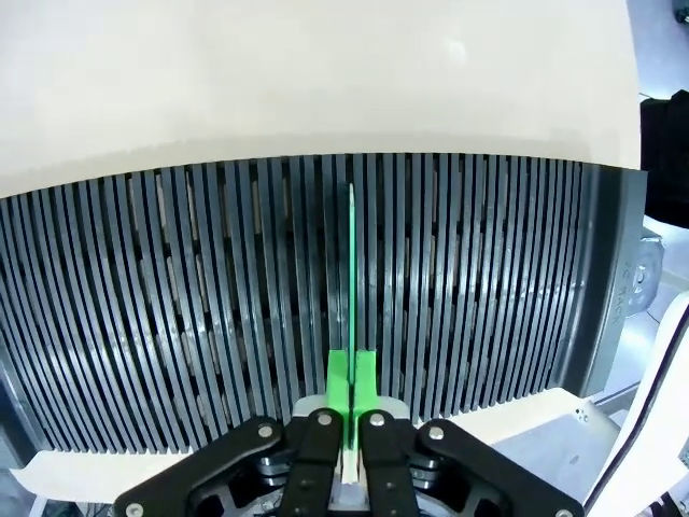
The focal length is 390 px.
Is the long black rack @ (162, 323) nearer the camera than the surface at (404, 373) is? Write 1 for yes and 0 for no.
1
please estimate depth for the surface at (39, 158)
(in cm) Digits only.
16.8
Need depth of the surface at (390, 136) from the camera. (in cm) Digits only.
21.1
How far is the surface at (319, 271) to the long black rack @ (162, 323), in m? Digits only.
0.092
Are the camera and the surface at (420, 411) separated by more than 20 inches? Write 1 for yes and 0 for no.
0
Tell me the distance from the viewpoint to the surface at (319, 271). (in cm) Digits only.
20.4
